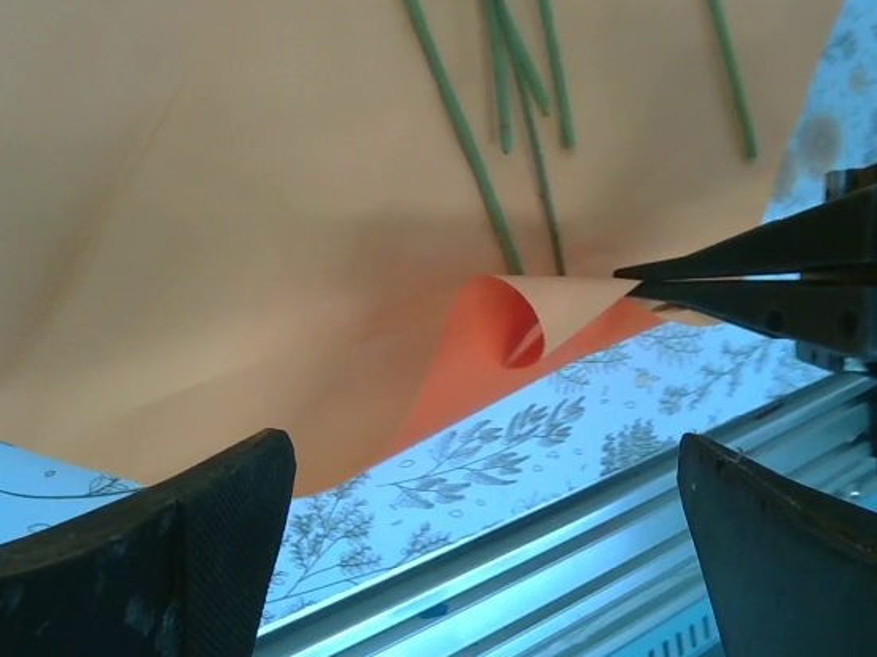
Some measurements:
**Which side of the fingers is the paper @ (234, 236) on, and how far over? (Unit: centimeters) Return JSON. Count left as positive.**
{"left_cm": 9.4}

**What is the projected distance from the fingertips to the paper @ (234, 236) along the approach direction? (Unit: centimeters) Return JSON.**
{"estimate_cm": 10.4}

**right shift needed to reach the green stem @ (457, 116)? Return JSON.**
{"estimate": false}

